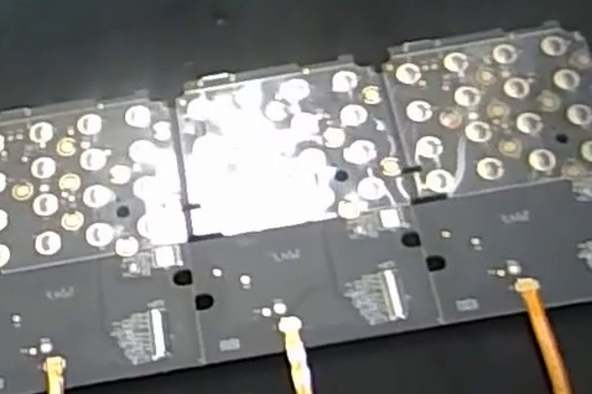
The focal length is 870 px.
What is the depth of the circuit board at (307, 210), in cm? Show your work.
Endpoints: (276, 66), (321, 346)
Physical size ~ 7.1 cm
Apparent size = sqrt((321 - 276)**2 + (346 - 66)**2) = 284 px
Distance from the camera = focal length * physical size / apparent size = 870 * 7.1 / 284 = 21.8 cm
